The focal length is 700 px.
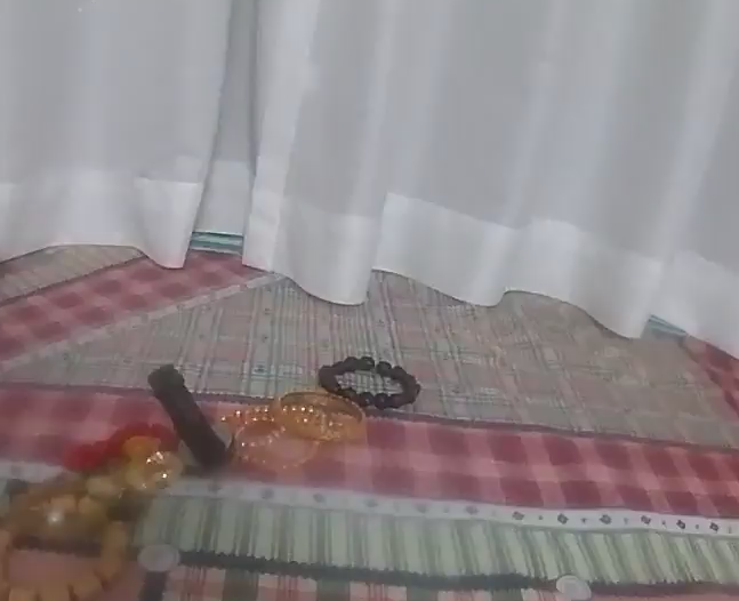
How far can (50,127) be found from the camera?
2.235ft

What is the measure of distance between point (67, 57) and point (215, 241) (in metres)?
0.264

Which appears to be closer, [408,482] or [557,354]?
[408,482]

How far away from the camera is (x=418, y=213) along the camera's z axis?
733mm

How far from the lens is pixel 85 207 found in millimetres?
729

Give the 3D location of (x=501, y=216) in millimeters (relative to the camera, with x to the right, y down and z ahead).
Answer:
(133, -88, 701)

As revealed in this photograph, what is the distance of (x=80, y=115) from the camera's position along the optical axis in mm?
687

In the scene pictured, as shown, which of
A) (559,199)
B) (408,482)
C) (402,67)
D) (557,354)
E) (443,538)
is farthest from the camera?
(559,199)

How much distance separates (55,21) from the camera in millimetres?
637

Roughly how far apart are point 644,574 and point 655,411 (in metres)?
0.224

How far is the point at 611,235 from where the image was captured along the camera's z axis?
2.399 ft

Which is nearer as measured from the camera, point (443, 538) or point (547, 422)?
point (443, 538)

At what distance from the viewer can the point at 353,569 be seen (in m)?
0.375

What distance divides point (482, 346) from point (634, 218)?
0.749ft

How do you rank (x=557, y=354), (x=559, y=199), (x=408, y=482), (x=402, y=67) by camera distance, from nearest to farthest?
1. (x=408, y=482)
2. (x=402, y=67)
3. (x=557, y=354)
4. (x=559, y=199)

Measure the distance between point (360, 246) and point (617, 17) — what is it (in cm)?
37.1

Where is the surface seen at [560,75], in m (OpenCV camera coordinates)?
(0.191, -0.230, 0.661)

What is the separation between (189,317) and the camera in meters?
0.624

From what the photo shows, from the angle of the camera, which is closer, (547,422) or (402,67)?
(547,422)

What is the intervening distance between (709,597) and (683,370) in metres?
0.333

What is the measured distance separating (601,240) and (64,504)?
599 millimetres

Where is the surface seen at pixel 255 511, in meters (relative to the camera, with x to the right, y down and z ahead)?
(-0.069, 0.127, 0.407)

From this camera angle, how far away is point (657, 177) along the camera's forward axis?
0.684 m
